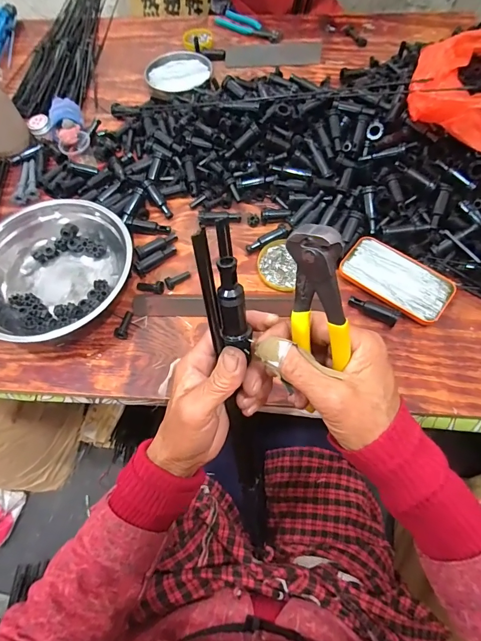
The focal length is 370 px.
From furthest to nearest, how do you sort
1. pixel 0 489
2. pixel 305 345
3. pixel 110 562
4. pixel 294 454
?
pixel 0 489 → pixel 294 454 → pixel 110 562 → pixel 305 345

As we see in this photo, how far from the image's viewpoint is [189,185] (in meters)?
0.60

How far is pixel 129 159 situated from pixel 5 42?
54.4 cm

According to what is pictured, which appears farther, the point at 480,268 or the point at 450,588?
the point at 480,268

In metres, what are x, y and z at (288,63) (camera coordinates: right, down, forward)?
(0.103, -0.545, 0.785)

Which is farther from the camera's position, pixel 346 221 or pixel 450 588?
pixel 346 221

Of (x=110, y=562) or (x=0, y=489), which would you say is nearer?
(x=110, y=562)

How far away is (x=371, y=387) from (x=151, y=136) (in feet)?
1.91

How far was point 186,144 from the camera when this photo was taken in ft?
2.03

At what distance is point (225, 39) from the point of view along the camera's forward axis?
0.83 meters

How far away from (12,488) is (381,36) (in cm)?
148.0

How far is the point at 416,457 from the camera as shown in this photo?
242mm

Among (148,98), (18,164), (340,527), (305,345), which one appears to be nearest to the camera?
(305,345)

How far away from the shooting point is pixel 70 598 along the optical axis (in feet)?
0.94

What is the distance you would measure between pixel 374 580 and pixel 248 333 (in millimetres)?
406

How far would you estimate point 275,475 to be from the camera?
567 millimetres

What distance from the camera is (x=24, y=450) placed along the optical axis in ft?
3.13

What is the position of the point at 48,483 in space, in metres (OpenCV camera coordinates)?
(-0.568, 0.483, 1.085)

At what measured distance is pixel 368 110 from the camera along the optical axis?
0.59 meters

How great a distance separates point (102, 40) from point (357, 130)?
2.174 ft

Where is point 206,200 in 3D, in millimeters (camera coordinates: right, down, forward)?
(-55, -194, 596)

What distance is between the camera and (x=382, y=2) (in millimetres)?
1514

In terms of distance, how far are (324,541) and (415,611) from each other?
0.12 m
